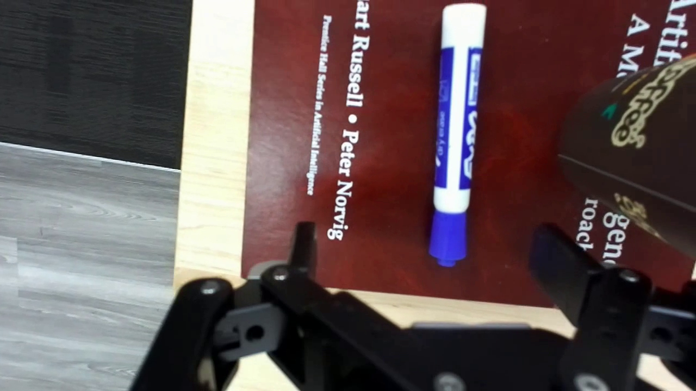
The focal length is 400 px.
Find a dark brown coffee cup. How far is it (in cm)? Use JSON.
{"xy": [633, 146], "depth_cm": 13.7}
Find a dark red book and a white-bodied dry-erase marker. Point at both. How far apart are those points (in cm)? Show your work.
Dark red book: pixel (514, 162), depth ≈ 20.5 cm
White-bodied dry-erase marker: pixel (454, 131), depth ≈ 18.6 cm
Gap across the image ≈ 3.8 cm
Depth gap = 20.5 - 18.6 = 1.9 cm
Straight-line distance = sqrt(gap across the image^2 + depth gap^2) = sqrt(3.8^2 + 1.9^2) = 4.2 cm
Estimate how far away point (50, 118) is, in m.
1.102
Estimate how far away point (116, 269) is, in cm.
119.8
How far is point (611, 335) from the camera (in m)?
0.086
